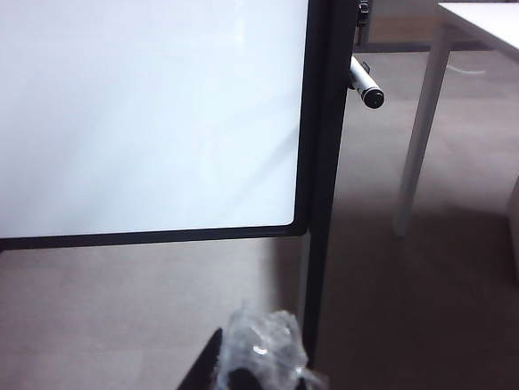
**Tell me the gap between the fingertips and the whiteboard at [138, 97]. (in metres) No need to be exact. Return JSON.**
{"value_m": 0.30}

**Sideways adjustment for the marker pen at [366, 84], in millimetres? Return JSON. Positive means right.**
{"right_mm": 84}

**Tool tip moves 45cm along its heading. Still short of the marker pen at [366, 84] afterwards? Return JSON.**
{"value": false}

